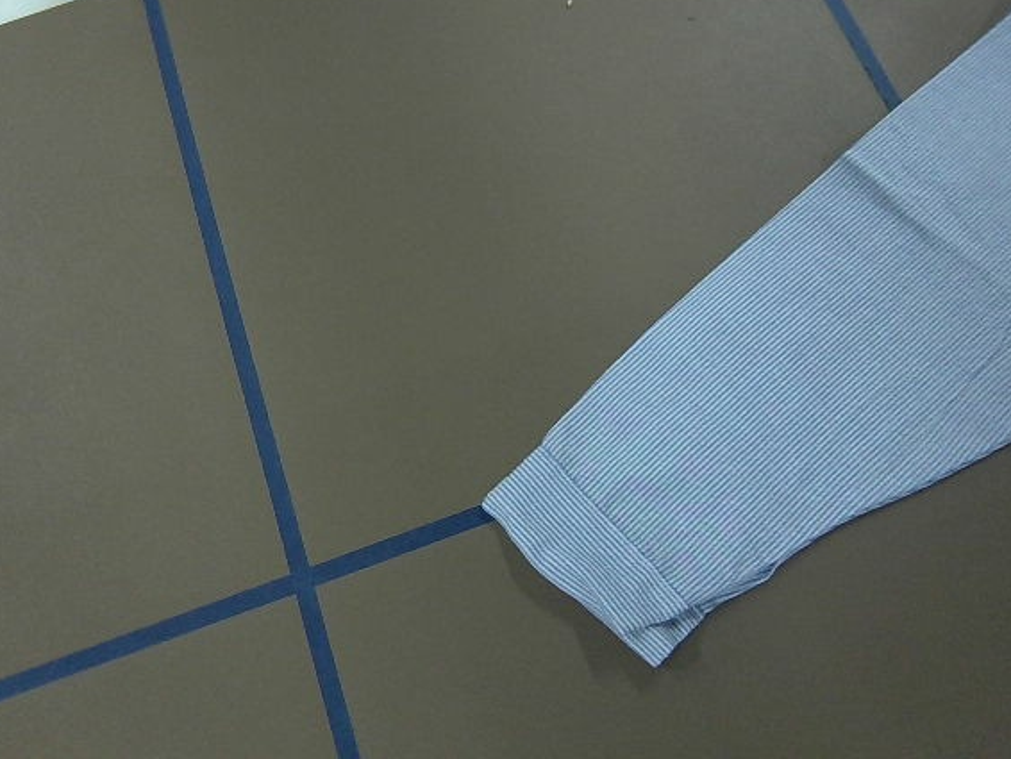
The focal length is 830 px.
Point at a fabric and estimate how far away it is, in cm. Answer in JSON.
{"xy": [881, 340], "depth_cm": 44.5}
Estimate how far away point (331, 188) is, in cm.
48.6
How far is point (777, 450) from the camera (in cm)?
43.1
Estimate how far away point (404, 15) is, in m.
0.521
